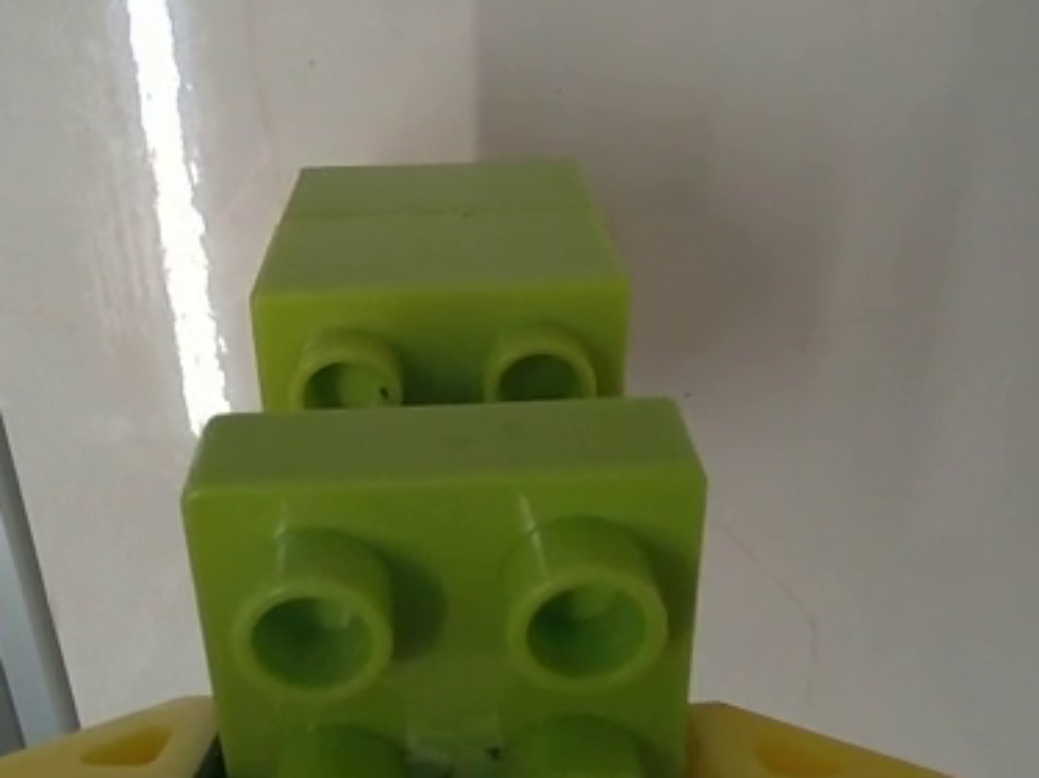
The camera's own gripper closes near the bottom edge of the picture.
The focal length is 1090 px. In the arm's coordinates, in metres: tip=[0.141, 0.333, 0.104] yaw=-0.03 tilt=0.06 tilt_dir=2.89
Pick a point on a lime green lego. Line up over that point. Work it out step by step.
Lime green lego: pixel (444, 718)
Where the gripper would land: (462, 746)
Gap right in the image ≈ -0.001 m
Gap up in the image ≈ 0.014 m
Image right, in the arm's axes = (cos(yaw), sin(yaw)) = (cos(-0.03), sin(-0.03)) = (1.000, -0.030)
Image up, in the arm's axes = (-sin(yaw), cos(yaw)) = (0.030, 1.000)
Move = gap right · image right + gap up · image up = -0.001 · (1.000, -0.030) + 0.014 · (0.030, 1.000) = (-0.001, 0.014) m
Goal = tip + move = (0.141, 0.333) + (-0.001, 0.014) = (0.140, 0.347) m
Distance to move = √((-0.001)² + 0.014²) = 0.014 m
Lined up before the move (within 0.02 m)? 0.014 < 0.02, so yes
